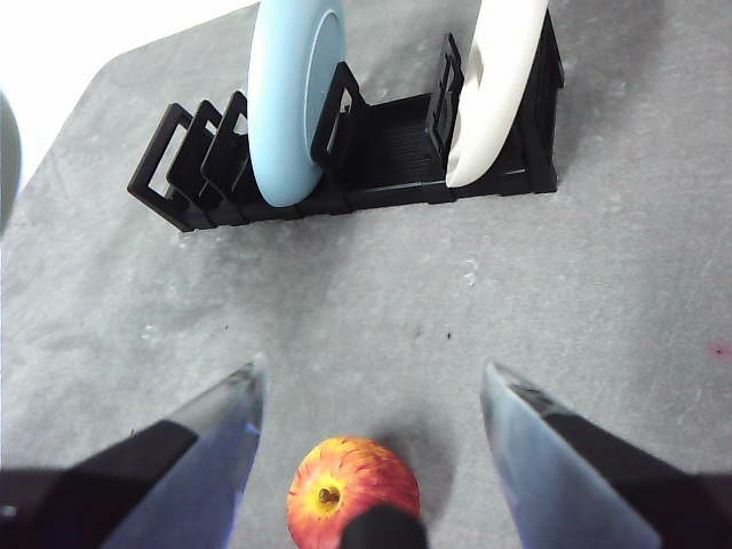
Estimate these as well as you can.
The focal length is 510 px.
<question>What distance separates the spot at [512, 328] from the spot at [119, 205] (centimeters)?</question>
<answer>54.3 cm</answer>
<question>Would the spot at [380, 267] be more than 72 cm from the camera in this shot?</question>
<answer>No</answer>
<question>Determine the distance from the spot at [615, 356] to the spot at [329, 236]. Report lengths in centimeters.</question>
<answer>25.6 cm</answer>
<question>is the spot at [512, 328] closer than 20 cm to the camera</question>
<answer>No</answer>
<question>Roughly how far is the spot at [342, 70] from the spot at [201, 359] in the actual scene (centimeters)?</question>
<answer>28.5 cm</answer>
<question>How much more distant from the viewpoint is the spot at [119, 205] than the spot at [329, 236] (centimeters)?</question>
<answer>20.0 cm</answer>
